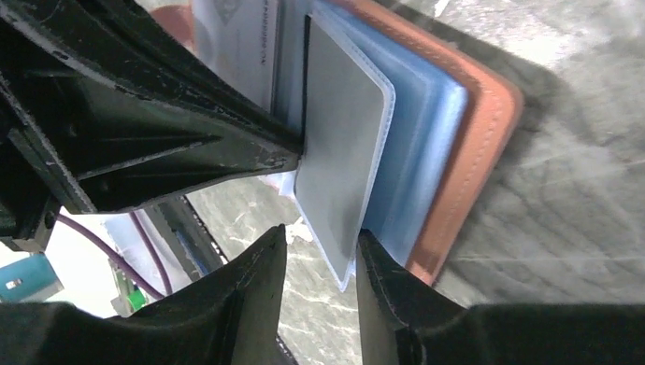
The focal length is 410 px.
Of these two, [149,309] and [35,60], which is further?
[35,60]

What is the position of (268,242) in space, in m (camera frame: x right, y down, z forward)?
(-0.016, 0.018, 0.123)

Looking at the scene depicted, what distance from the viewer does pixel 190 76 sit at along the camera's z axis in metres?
0.138

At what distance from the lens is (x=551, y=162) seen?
0.100 metres

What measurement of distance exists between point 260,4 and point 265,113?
39mm

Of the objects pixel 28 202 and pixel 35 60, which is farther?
pixel 28 202

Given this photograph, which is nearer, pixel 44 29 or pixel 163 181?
pixel 44 29

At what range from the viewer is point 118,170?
157 millimetres

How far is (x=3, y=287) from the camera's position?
2164mm

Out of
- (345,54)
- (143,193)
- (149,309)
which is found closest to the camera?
(149,309)

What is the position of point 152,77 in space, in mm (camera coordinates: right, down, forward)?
(-52, -32, 125)

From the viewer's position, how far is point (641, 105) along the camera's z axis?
0.081 meters

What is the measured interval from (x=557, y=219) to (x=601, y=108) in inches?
1.24

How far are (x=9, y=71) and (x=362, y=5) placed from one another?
0.095 meters

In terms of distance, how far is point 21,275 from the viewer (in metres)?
2.189

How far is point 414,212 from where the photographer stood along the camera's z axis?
123 mm

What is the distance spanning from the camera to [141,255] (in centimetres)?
63.3

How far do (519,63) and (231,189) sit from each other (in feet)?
0.646

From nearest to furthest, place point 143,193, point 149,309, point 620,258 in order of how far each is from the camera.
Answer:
point 149,309 < point 620,258 < point 143,193

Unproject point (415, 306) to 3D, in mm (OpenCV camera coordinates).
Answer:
(18, 24, 76)

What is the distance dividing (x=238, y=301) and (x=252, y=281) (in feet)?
0.039

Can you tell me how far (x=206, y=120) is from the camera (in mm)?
138

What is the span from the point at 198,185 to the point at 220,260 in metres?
0.189
